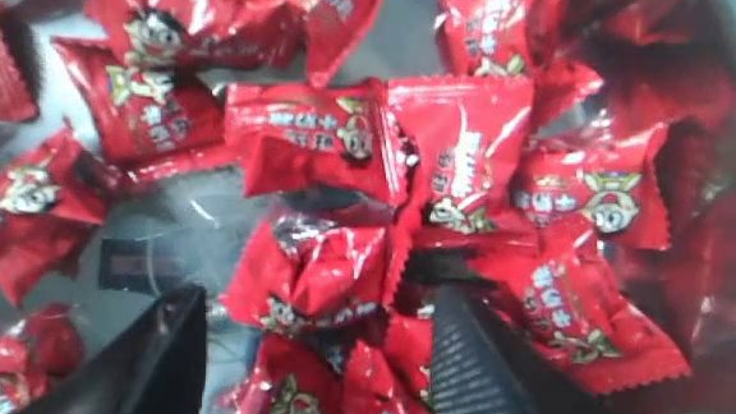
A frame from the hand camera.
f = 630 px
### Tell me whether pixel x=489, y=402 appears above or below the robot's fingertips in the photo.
below

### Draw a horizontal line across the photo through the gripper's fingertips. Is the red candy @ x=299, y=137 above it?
yes

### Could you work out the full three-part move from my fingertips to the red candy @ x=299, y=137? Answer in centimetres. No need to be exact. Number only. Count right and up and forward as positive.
(0, 3, 2)

